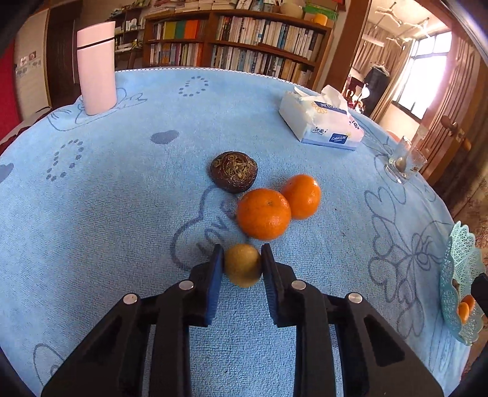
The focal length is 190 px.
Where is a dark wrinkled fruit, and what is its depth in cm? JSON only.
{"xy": [232, 170], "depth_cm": 15.4}
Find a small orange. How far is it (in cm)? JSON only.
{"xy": [263, 213], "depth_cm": 12.5}
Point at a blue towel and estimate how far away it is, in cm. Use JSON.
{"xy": [112, 205], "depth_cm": 12.8}
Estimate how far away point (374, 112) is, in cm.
319.3
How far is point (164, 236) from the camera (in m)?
0.126
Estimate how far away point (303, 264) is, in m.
0.136
